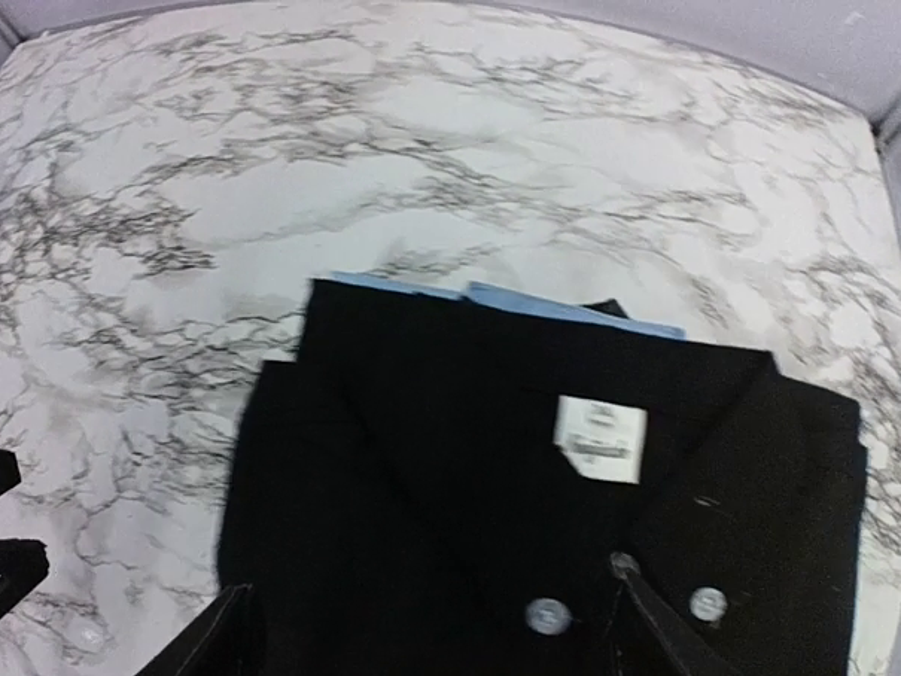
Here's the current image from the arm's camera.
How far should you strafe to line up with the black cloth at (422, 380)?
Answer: 3mm to the right, roughly.
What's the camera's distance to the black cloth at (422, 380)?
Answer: Roughly 183mm from the viewpoint.
